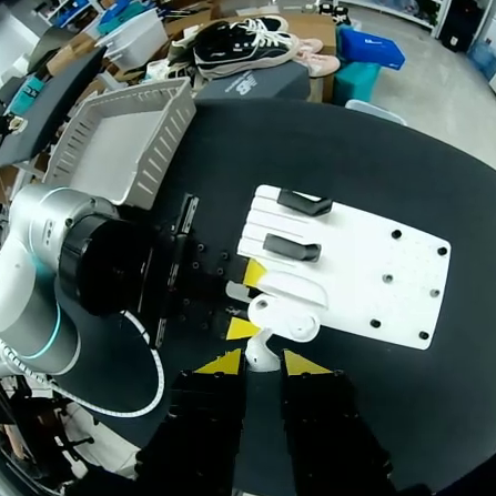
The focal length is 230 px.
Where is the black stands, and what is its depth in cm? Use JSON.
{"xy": [292, 248], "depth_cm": 27.5}
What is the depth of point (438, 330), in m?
0.261
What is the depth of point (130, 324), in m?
0.335
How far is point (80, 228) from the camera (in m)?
0.115
